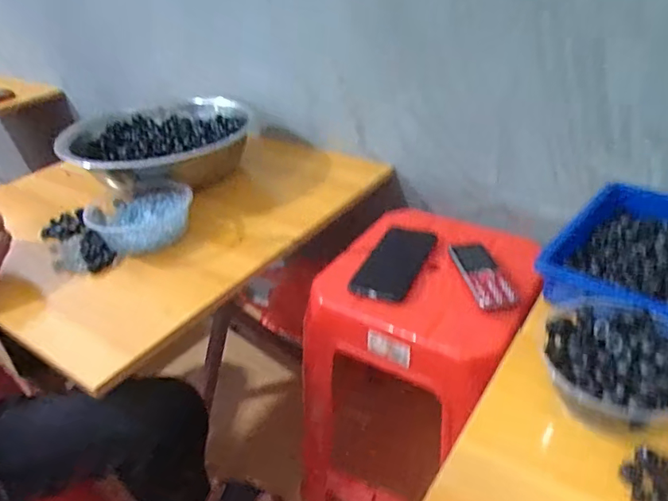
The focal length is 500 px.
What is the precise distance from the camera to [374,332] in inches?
24.75

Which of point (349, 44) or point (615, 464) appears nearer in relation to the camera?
point (615, 464)

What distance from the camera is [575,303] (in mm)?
475

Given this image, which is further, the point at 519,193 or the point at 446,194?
the point at 446,194

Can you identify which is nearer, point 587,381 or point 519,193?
point 587,381

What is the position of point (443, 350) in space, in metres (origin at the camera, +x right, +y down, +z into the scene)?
(0.135, 0.123, 0.603)

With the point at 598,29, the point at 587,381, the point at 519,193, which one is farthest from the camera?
the point at 519,193

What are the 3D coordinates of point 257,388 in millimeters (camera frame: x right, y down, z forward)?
(-184, 334, 1219)

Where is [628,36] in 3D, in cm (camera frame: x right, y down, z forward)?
(36.8, -26.8, 60.0)

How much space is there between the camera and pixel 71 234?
804 millimetres

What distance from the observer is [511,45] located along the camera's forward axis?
0.696 metres

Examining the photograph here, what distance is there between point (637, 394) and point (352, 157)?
0.662 metres

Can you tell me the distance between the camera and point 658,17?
1.871 ft

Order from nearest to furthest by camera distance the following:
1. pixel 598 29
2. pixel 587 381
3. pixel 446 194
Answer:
pixel 587 381 → pixel 598 29 → pixel 446 194

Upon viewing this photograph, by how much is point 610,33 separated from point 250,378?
101.3 centimetres

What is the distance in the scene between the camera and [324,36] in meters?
0.892

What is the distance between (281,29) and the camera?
0.934 meters

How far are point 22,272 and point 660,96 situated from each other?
898 millimetres

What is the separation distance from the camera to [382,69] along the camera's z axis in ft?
2.758

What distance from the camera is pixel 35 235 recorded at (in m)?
0.789

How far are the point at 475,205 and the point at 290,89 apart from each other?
42.8 cm

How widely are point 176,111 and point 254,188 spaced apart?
0.994ft

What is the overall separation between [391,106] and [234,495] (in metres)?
0.747
